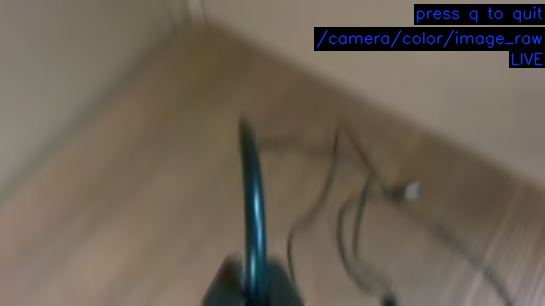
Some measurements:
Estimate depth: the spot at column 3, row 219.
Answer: 547 millimeters
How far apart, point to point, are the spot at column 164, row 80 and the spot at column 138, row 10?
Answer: 104 millimeters
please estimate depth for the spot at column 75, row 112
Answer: 602 millimeters
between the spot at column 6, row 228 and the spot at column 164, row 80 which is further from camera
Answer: the spot at column 164, row 80
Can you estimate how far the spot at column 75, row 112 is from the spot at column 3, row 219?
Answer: 162 millimeters
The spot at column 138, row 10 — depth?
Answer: 598 millimeters
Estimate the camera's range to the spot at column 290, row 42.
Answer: 599 millimeters
